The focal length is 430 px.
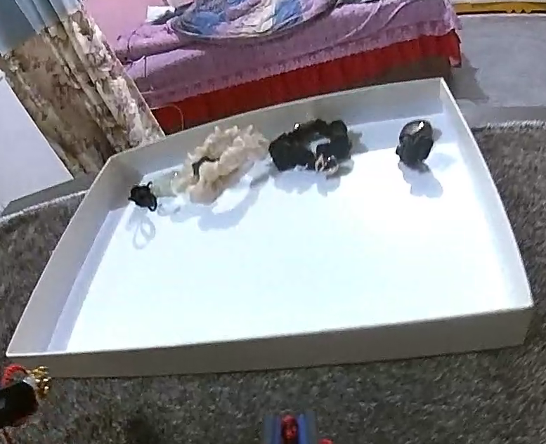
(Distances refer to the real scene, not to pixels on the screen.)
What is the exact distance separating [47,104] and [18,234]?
1.175 m

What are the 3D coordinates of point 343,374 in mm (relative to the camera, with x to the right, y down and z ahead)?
(36, 77, 207)

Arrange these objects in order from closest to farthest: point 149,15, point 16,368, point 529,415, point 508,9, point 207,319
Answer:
point 529,415 < point 16,368 < point 207,319 < point 508,9 < point 149,15

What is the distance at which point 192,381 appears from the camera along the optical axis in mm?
234

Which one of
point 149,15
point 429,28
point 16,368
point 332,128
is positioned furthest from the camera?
point 149,15

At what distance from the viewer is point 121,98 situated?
150.3cm

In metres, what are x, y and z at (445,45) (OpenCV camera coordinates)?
(0.795, -0.881, 1.842)

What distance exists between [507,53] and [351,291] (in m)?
2.590

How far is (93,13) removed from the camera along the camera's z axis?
2864mm

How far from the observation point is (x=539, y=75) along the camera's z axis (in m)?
1.895

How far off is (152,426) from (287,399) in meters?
0.081

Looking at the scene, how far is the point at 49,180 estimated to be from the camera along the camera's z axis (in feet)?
4.202

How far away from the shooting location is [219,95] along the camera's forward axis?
7.413 feet

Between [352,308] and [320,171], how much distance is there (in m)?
0.126

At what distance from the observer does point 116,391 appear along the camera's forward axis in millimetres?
246

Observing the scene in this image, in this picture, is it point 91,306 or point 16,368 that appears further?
point 91,306

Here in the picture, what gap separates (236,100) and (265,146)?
2002 millimetres

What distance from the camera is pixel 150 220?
0.372 m

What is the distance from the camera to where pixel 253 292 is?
0.269 metres

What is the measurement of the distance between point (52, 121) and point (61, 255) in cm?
133.1

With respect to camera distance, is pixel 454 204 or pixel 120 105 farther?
pixel 120 105

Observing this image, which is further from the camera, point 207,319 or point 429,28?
point 429,28

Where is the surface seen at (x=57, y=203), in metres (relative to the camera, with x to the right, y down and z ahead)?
(-0.262, -0.033, 0.488)
